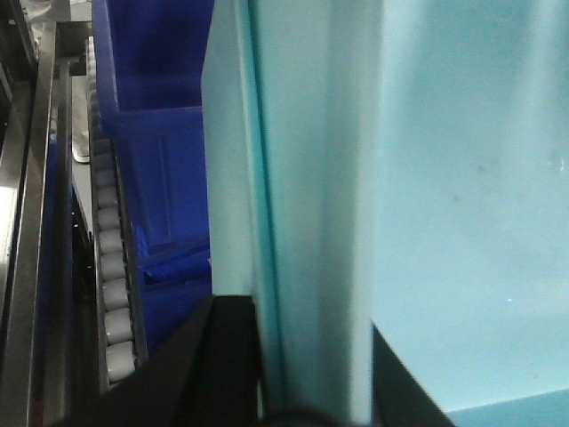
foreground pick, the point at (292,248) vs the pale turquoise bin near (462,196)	point at (292,248)
